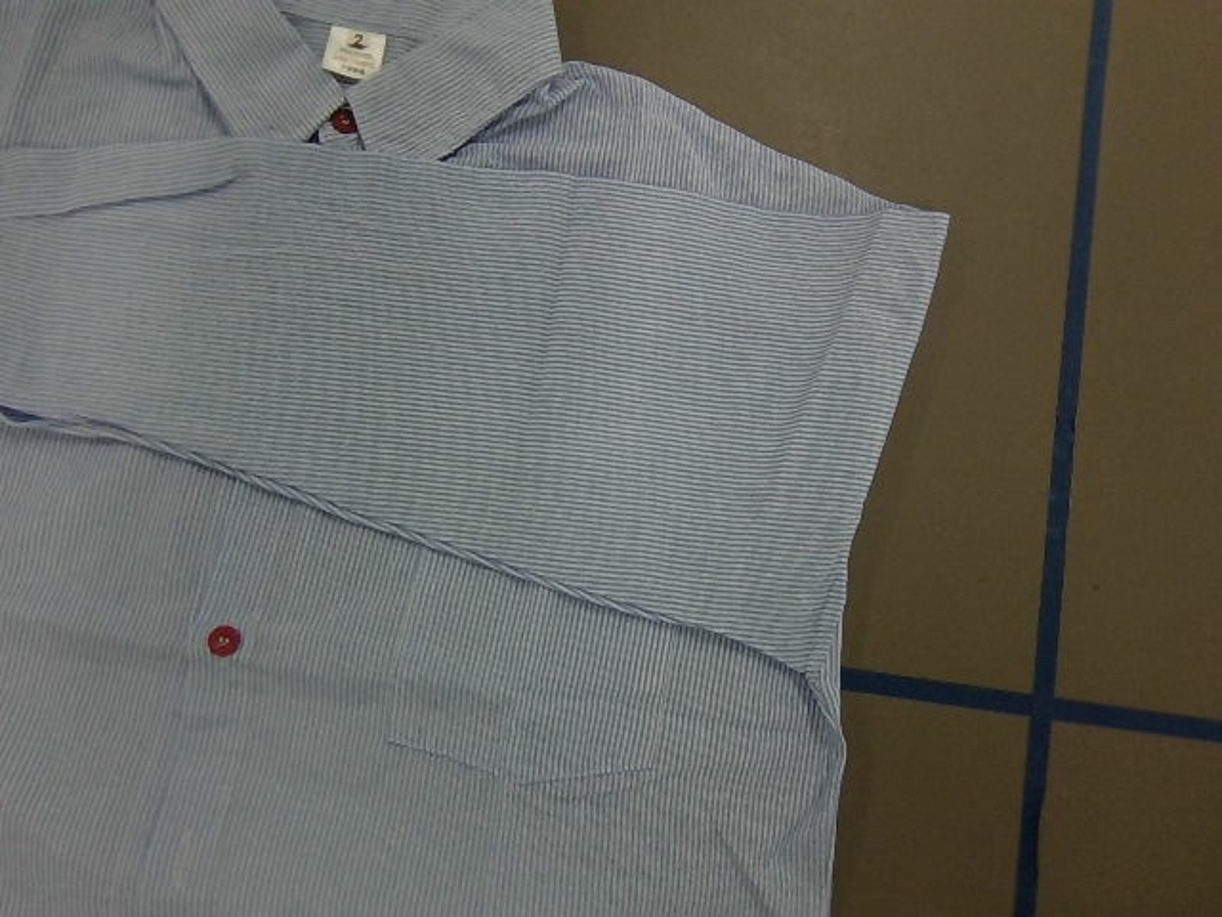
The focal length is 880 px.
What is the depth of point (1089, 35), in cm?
44.6
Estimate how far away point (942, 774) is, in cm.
38.9
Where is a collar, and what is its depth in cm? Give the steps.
Pixel: (478, 56)
Opposite edges: (199, 79), (545, 79)
Span in pixels = 545 - 199 = 346 px
Real span ≈ 15.7 cm
Depth = focal length * real span / span in pixels = 880 * 15.7 / 346 = 39.9 cm
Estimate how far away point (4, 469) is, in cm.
37.7
